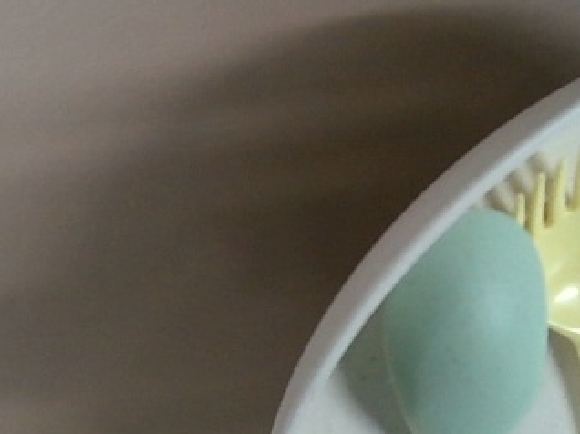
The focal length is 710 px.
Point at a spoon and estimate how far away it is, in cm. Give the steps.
Position in the image: (464, 318)
Edge pixels: (398, 403), (531, 403)
Size in pixels = 531 - 398 = 133 px
Real size ≈ 3.1 cm
Distance = focal length × real size / size in pixels = 710 × 3.1 / 133 = 16.5 cm
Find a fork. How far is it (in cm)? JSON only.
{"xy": [566, 223], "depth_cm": 16.2}
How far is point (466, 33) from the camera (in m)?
0.184
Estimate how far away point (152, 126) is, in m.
0.184
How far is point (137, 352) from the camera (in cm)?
22.3
